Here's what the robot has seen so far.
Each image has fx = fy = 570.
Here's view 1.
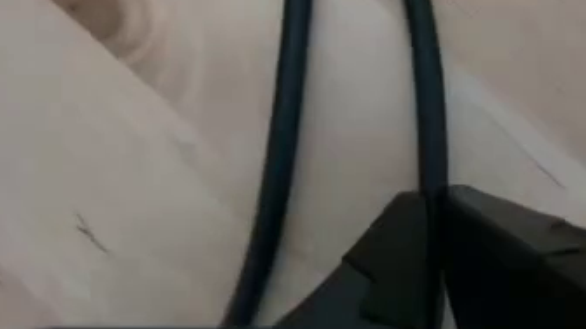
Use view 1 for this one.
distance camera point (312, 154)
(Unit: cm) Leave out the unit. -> 10.2
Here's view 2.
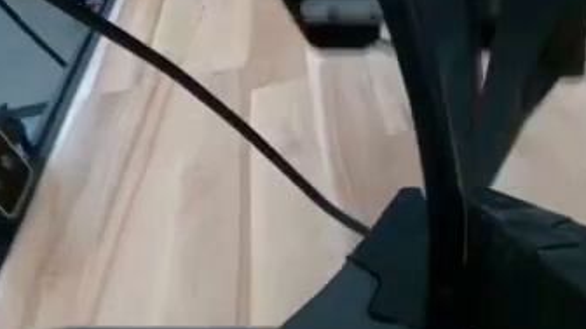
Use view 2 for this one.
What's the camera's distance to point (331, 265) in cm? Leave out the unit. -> 28.8
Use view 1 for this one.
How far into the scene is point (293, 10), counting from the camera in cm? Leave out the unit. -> 10.1
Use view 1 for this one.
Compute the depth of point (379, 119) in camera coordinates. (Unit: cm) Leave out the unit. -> 10.1
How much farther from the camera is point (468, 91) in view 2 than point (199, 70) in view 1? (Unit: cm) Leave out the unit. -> 7.2
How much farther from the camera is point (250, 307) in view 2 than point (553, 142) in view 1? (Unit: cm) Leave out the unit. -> 18.6
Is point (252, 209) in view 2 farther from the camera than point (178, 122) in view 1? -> Yes.
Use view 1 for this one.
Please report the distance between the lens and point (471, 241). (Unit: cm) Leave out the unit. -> 7.6
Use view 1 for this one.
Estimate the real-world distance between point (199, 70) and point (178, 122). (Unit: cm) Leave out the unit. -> 1.0
